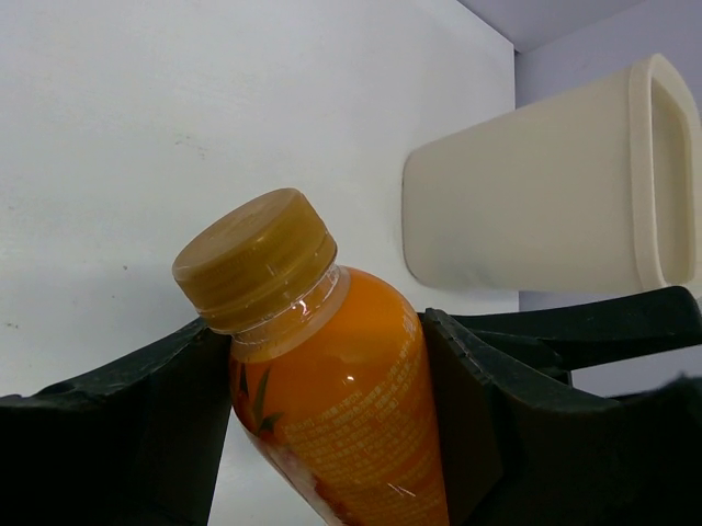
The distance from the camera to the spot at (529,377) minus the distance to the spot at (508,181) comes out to -12.7 inches.
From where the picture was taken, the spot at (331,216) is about 17.9 inches away.
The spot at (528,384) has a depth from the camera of 3.2 inches.
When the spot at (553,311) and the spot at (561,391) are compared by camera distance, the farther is the spot at (553,311).
